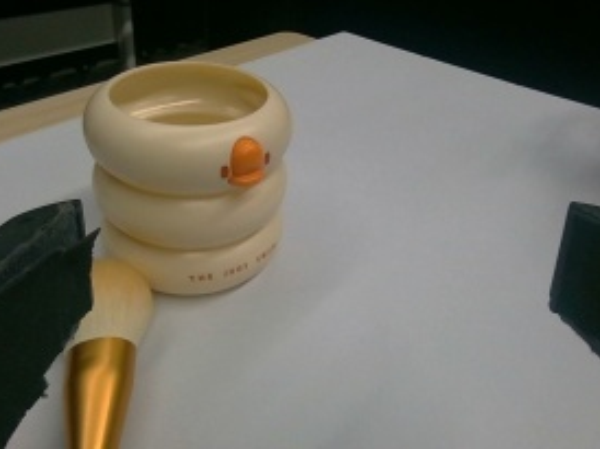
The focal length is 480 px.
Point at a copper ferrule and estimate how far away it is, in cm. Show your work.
Pixel: (101, 358)
Endpoints: (66, 393), (130, 393)
Size in the image = 130 - 66 = 64 px
Actual size ≈ 2.4 cm
Distance from the camera = focal length · actual size / size in the image = 480 · 2.4 / 64 = 18.0 cm
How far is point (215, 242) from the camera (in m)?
0.231
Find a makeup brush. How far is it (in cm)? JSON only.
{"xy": [114, 323], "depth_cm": 20.7}
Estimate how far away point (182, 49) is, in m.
2.589
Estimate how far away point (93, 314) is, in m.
0.206
